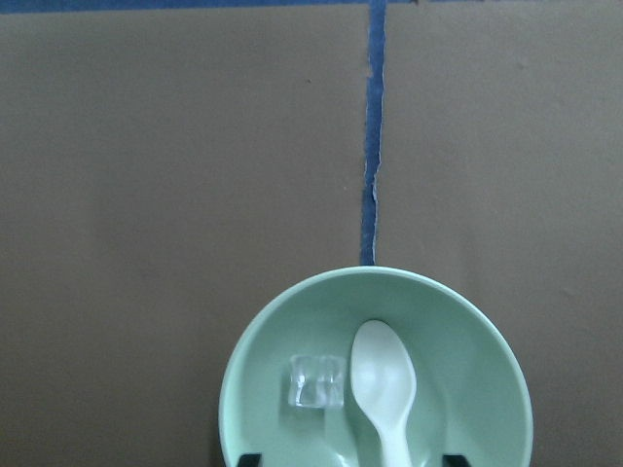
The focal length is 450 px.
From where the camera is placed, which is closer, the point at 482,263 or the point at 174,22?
the point at 482,263

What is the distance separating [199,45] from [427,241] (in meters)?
0.176

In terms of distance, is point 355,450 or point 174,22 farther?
point 174,22

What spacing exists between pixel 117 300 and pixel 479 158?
0.738 feet

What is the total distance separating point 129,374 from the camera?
10.51 inches

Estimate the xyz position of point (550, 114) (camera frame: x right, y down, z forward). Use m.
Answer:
(0.129, -0.064, 0.245)

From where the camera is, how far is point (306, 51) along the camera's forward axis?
0.853ft

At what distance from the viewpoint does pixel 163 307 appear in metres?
0.266

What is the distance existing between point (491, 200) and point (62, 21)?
278 millimetres

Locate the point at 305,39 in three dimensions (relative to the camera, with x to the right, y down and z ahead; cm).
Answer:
(-0.4, -11.2, 26.0)

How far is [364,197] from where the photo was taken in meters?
0.254

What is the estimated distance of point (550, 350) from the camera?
24.2 cm

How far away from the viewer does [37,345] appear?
0.274 m

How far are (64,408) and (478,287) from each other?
0.254 metres

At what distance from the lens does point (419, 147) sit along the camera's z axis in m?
0.252

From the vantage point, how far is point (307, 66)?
0.260 metres

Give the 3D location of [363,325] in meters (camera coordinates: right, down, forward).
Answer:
(0.027, 0.050, 0.240)

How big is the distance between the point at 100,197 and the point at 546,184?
0.841 feet

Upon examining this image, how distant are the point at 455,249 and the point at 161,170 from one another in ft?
0.578

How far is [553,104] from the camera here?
0.245 metres

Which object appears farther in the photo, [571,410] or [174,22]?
[174,22]
